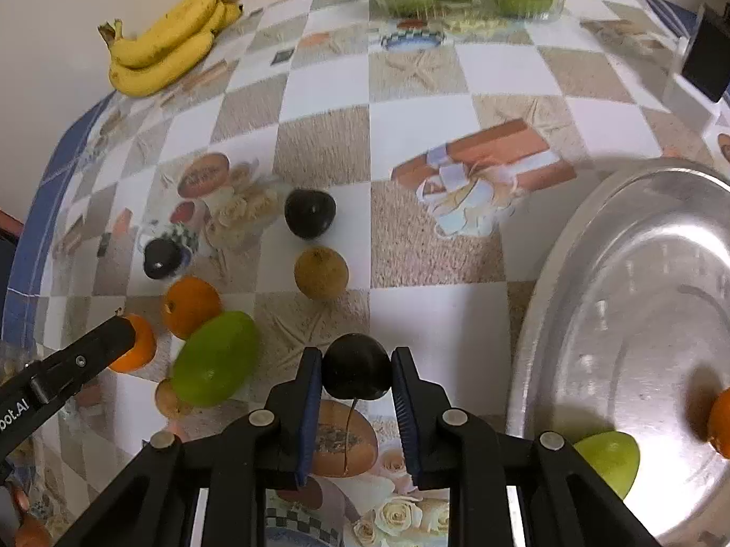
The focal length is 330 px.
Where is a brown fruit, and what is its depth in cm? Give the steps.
Pixel: (321, 273)
Opposite edges: (294, 272), (348, 272)
Apparent span = 348 - 294 = 54 px
Physical span ~ 2.6 cm
Distance = focal length * physical span / apparent span = 330 * 2.6 / 54 = 15.9 cm
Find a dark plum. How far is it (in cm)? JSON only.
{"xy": [357, 368], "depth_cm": 11.1}
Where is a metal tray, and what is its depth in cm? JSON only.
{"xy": [620, 281], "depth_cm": 12.1}
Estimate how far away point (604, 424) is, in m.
0.106
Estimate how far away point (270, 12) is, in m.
0.292
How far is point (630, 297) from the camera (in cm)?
11.7
